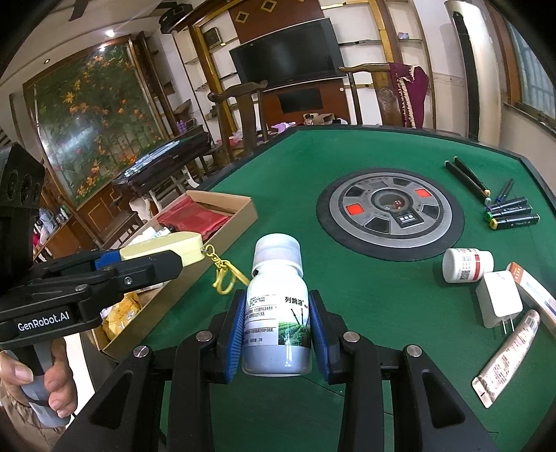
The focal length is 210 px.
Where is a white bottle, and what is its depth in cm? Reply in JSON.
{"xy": [276, 313], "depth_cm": 9.4}
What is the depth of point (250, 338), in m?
0.09
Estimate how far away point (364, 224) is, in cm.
26.1
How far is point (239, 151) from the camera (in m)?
2.38
